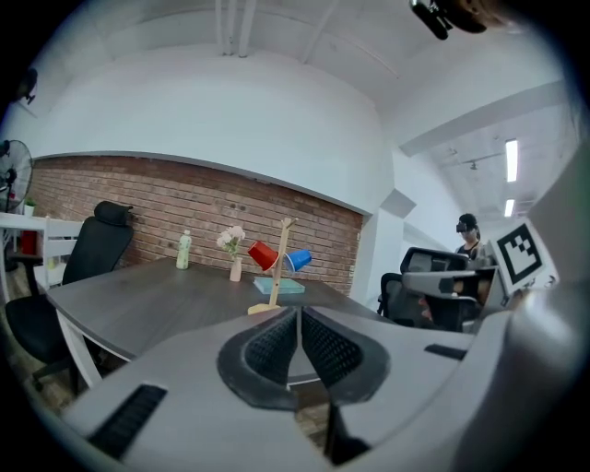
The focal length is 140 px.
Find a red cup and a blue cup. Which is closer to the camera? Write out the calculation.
Red cup: at (259, 251), depth: about 39.2 cm
Blue cup: at (298, 259), depth: about 43.4 cm
Depths: 39.2 < 43.4
Closer to the camera: red cup
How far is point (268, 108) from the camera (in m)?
0.855
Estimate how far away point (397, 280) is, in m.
0.598
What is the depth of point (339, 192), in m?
1.035
